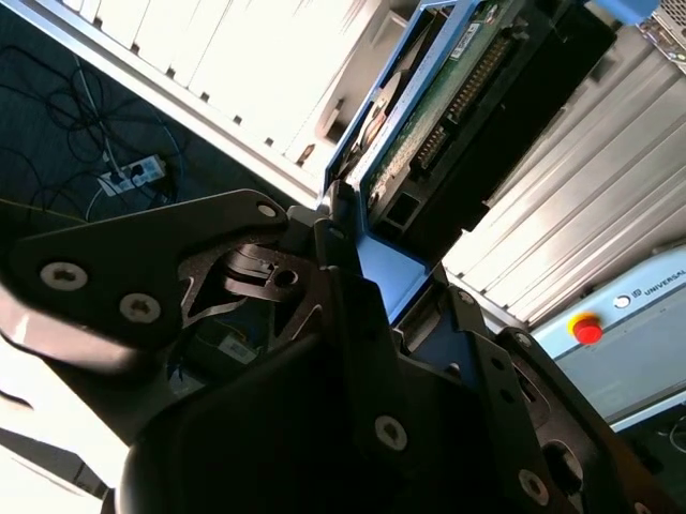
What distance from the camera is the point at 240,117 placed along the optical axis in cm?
45.3

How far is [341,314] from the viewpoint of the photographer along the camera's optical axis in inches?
3.37

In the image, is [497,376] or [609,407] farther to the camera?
[609,407]

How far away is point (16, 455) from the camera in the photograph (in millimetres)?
317

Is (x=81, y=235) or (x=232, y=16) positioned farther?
(x=232, y=16)

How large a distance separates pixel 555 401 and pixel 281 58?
404 mm

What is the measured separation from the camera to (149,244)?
0.270 feet

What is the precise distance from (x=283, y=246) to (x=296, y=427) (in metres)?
0.053

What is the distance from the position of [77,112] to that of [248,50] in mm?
1173

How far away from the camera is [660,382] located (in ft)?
1.851

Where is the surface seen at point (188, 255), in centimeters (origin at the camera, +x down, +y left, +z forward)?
(0.0, 3.1, 8.6)

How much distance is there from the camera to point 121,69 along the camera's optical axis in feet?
1.416

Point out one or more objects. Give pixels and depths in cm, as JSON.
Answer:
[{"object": "disk", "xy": [461, 86], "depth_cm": 11.7}]

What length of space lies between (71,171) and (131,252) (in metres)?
1.602

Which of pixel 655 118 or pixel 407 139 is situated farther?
pixel 655 118

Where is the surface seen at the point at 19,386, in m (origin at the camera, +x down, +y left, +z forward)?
(0.022, 0.054, 0.071)

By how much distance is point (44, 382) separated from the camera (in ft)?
0.218

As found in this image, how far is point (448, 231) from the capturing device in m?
0.130
